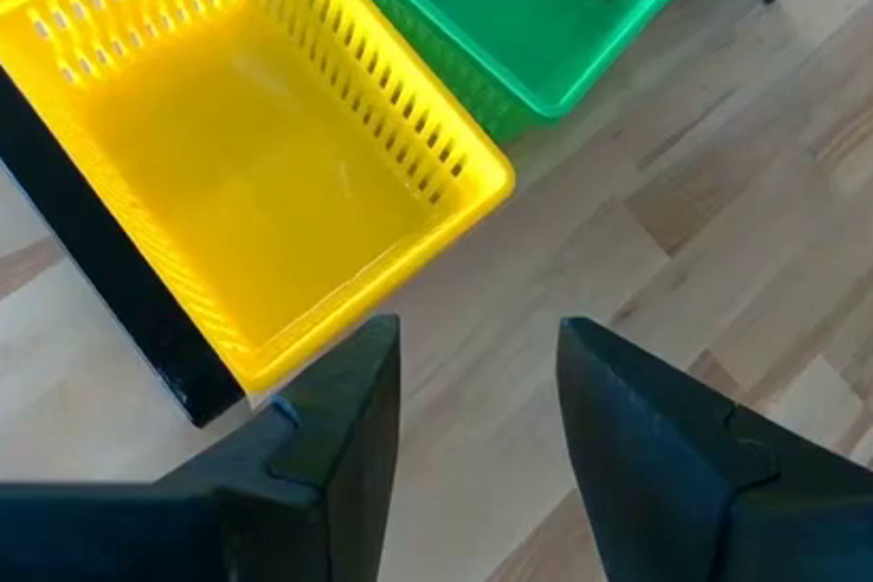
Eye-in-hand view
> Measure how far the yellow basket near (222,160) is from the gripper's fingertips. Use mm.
193
